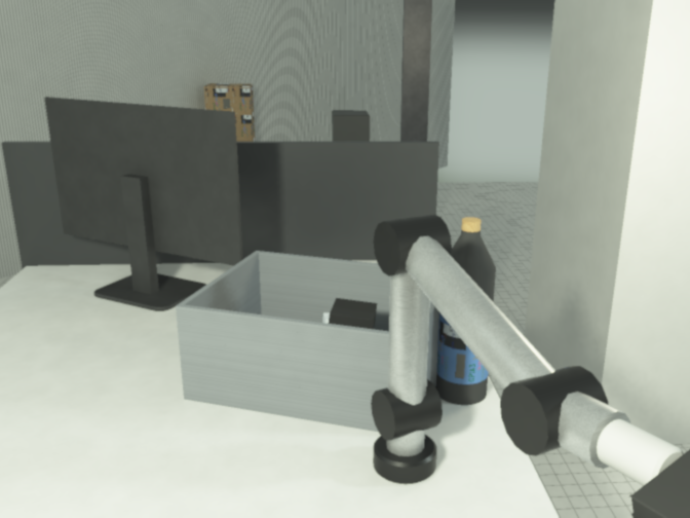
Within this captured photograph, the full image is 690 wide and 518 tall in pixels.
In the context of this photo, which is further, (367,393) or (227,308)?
(227,308)

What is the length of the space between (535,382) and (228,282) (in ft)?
2.438

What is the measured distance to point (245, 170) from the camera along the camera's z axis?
5.741ft

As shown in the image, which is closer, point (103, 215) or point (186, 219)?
point (186, 219)

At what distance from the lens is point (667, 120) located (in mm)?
1820

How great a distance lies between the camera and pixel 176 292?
5.255 feet

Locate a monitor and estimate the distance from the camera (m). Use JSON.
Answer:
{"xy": [148, 188], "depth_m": 1.530}

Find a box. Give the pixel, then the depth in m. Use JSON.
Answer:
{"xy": [353, 313], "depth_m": 1.101}

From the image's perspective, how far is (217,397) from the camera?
1143 mm

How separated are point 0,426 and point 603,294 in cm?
164.9

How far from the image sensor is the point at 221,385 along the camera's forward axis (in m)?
1.133

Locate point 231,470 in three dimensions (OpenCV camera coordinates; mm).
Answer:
(-161, 300, 980)

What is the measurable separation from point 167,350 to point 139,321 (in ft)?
0.559

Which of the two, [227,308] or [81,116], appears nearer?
[227,308]

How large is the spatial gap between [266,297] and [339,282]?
165mm

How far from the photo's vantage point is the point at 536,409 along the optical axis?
0.614 metres

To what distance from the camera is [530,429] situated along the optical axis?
2.055ft

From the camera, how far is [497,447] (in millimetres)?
1021

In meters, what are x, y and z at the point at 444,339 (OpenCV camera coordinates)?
(0.164, 0.134, 1.121)
